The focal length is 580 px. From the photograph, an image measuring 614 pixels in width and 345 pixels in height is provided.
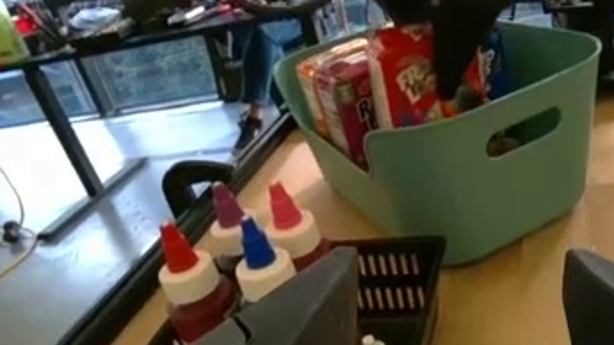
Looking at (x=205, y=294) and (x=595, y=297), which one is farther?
(x=205, y=294)

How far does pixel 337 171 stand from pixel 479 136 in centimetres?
17.3

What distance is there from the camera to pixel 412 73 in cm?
37.4

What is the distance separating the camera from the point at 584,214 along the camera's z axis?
0.401 m

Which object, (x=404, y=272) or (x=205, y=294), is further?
(x=404, y=272)

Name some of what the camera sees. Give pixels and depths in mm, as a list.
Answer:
- basket [524,152]: 354 mm

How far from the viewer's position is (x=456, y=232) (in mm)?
370

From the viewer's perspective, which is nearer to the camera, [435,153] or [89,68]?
[435,153]

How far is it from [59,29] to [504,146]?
240.9 centimetres

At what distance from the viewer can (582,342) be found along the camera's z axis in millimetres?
89

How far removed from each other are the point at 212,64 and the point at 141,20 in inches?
49.01

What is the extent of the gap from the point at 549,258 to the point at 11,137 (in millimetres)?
4423

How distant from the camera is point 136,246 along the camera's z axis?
8.068 feet

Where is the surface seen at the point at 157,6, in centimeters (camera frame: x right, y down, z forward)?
(-54.8, -62.7, 229.0)

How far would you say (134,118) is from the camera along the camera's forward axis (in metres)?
4.042

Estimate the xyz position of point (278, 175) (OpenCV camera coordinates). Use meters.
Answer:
(-0.027, 0.003, 0.623)

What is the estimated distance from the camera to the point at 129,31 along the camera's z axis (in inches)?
87.21

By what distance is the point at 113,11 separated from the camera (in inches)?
94.67
